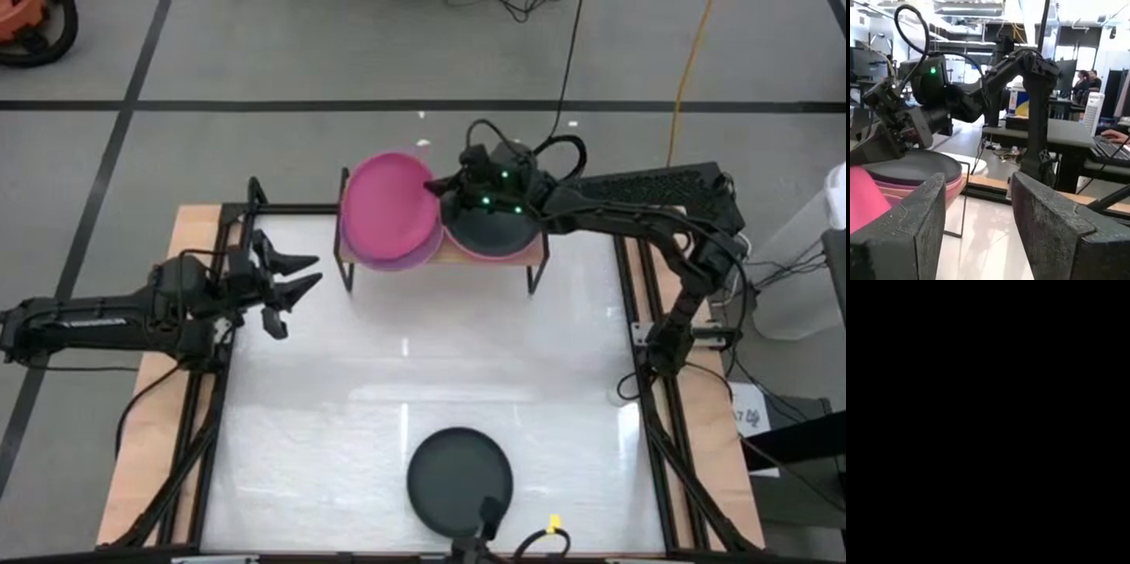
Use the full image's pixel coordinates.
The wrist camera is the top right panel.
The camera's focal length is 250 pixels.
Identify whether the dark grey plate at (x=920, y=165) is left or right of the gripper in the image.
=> left
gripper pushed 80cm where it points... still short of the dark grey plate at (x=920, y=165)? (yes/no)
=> No
